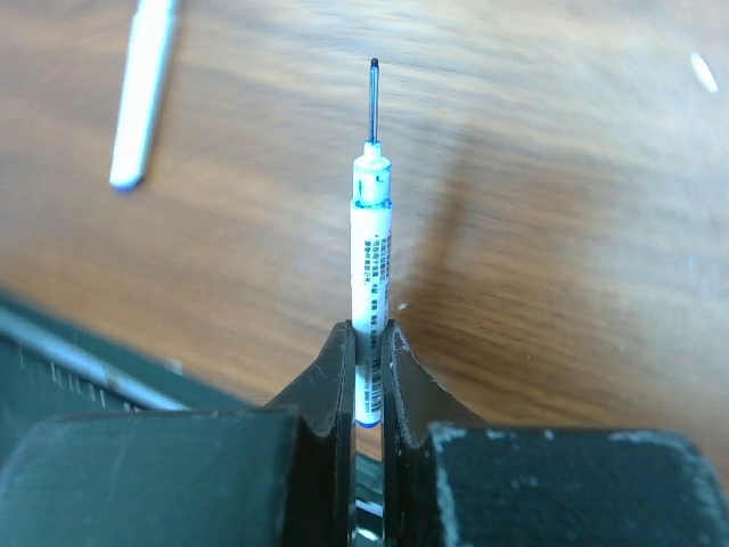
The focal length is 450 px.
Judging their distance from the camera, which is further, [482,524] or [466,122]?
[466,122]

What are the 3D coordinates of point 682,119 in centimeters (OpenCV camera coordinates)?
(8.5, -4.4, 12.1)

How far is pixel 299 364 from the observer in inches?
7.46

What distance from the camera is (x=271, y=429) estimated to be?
0.114ft

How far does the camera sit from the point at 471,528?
0.030m

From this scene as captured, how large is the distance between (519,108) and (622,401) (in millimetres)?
100

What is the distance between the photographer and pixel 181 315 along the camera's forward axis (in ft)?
0.679

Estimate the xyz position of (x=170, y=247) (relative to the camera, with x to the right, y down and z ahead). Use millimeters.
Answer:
(-91, -15, 199)

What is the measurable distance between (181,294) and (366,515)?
0.130 metres

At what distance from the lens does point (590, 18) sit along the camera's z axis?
12.3 centimetres

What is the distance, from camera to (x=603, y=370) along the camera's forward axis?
0.478 feet

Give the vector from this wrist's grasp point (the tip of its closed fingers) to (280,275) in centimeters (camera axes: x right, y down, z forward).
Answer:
(-3.6, -2.0, 3.2)

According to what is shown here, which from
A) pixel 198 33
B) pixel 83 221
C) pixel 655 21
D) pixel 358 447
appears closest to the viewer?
pixel 655 21

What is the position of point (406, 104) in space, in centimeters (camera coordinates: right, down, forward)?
(1.1, -5.8, 14.6)

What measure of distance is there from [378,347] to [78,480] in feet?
0.354

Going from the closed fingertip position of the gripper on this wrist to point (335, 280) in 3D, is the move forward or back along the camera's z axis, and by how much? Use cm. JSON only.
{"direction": "forward", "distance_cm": 2.4}

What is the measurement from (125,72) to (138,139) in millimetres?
29

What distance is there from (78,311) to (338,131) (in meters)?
0.177

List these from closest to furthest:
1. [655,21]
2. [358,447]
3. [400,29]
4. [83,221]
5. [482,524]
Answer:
[482,524]
[655,21]
[400,29]
[358,447]
[83,221]

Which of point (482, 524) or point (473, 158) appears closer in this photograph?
point (482, 524)

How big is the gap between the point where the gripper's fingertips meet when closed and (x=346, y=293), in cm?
2.8

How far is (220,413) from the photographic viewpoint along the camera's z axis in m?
0.035

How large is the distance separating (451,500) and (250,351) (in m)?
0.178

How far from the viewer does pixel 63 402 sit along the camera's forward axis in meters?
0.256

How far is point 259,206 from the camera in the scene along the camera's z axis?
0.580 feet

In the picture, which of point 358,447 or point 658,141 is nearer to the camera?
point 658,141

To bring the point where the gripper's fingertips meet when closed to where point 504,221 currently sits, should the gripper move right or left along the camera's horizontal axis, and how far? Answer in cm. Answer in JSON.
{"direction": "right", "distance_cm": 4.4}
